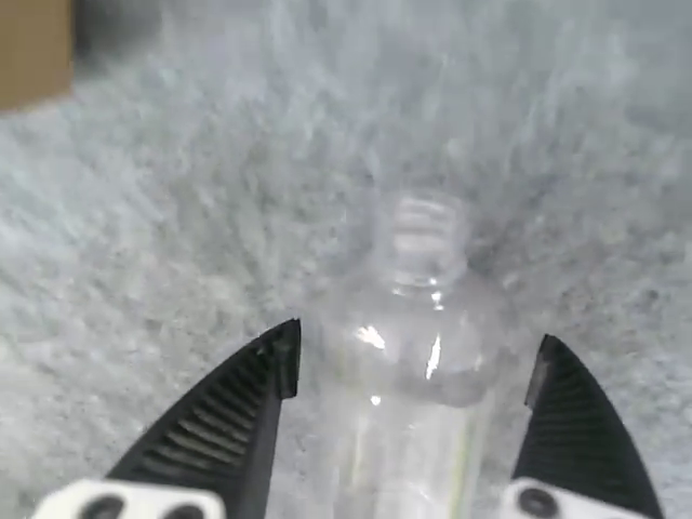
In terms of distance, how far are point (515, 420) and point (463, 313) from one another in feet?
0.146

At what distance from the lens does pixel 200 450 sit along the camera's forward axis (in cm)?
8.8

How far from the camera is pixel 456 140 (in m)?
0.109

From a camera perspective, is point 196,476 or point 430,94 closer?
point 196,476

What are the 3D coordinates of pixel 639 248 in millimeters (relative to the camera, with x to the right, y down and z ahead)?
(68, -3, 117)

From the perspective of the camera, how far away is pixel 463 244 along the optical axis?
0.397 ft

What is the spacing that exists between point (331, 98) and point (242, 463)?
7.6cm

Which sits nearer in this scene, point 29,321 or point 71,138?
point 71,138

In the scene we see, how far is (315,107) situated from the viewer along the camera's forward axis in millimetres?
109

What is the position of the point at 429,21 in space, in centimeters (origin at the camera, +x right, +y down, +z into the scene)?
(1.5, -4.8, 9.8)

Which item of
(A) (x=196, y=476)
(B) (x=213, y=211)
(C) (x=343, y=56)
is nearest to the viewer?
(A) (x=196, y=476)

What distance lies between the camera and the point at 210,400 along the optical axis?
100 mm

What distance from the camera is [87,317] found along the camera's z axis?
0.146 meters

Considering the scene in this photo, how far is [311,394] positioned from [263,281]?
3.9cm

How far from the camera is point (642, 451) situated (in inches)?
5.86

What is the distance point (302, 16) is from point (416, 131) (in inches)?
1.32

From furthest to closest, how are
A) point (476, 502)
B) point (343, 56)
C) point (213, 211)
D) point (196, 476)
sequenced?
point (476, 502) → point (213, 211) → point (343, 56) → point (196, 476)

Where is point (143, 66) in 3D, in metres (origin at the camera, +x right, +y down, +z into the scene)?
(-0.047, -0.043, 0.109)

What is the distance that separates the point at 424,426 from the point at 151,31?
0.119 m

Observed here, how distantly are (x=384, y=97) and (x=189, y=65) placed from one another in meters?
0.043

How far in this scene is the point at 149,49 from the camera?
107mm

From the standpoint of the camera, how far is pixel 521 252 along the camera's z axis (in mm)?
120
